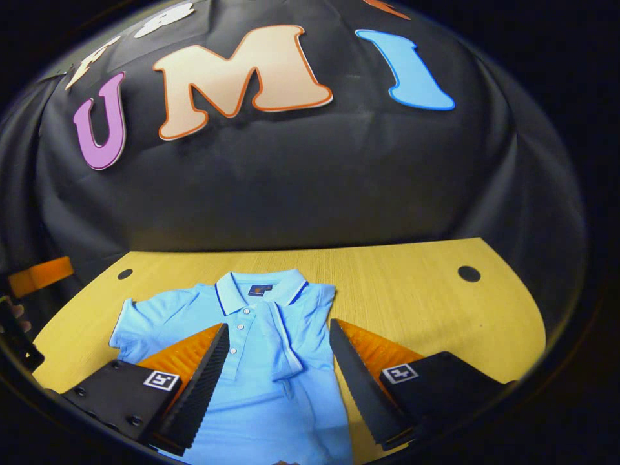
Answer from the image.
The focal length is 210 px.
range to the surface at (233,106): 29 centimeters
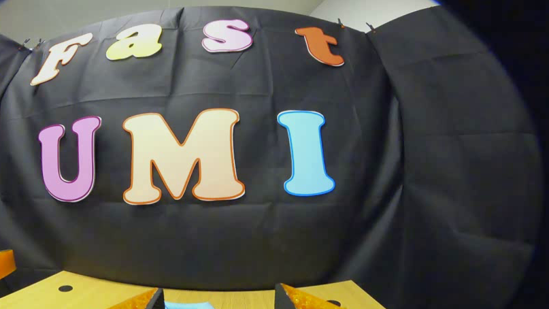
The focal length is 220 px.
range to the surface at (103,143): 49 centimeters
